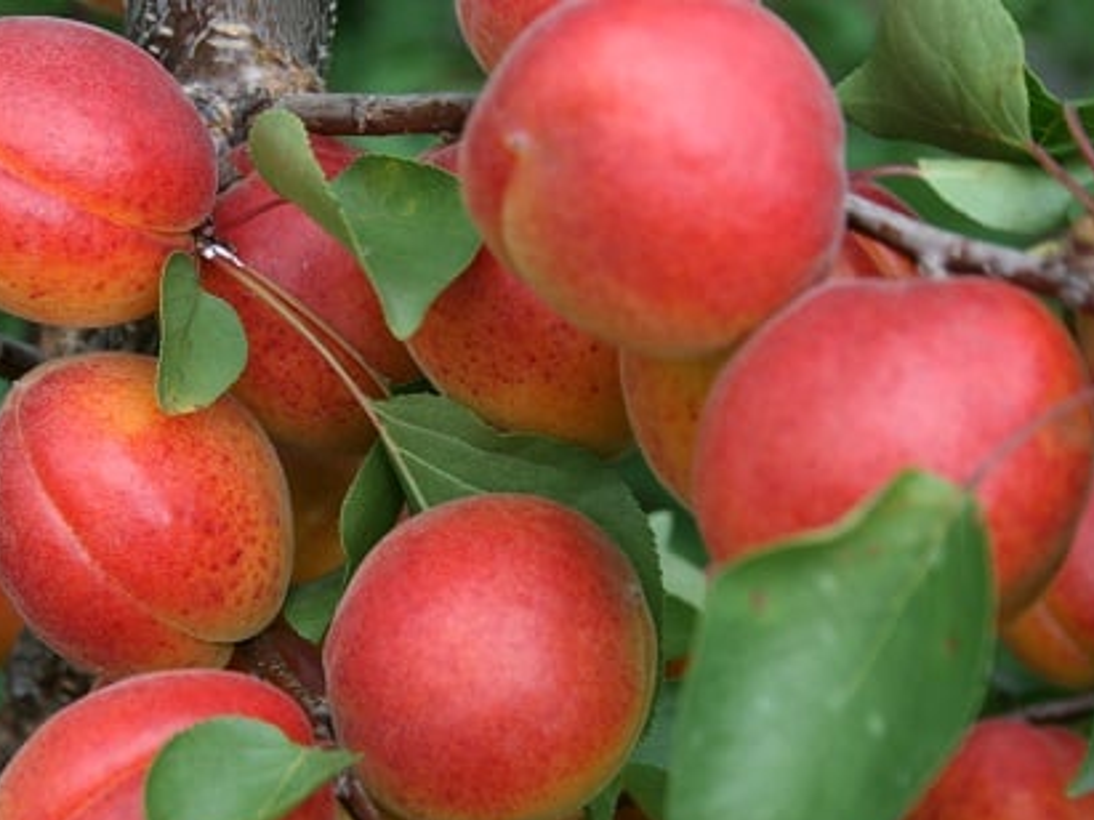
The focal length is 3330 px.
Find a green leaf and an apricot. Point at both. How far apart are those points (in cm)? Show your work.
Green leaf: at (821, 701), depth ≈ 40.9 cm
Apricot: at (903, 416), depth ≈ 41.8 cm
Gap in the image plane ≈ 3.7 cm
Depth gap = 41.8 - 40.9 = 0.9 cm
Straight-line distance = sqrt(gap in the image plane^2 + depth gap^2) = sqrt(3.7^2 + 0.9^2) = 3.8 cm
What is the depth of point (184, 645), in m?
0.525
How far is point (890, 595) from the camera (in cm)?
41.1
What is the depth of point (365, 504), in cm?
52.6
